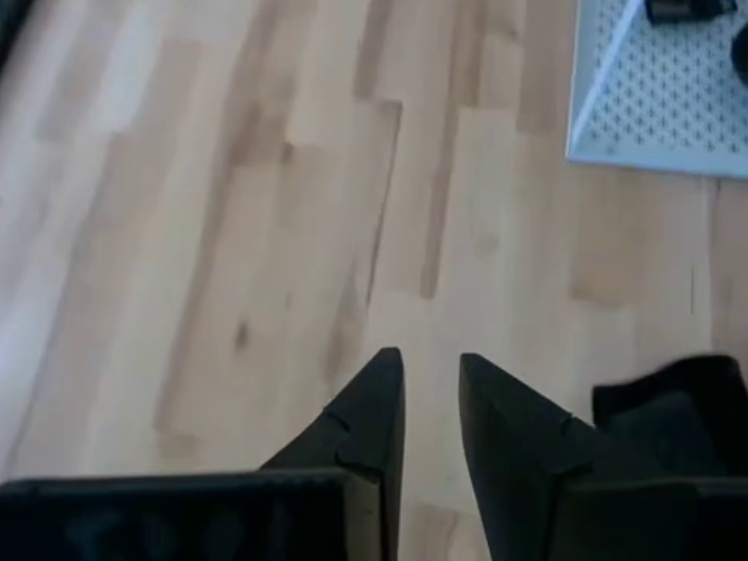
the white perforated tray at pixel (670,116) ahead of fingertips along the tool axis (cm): 29
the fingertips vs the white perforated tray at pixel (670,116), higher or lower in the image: lower
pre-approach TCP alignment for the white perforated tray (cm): right: 19; up: 5
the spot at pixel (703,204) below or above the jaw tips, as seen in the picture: above
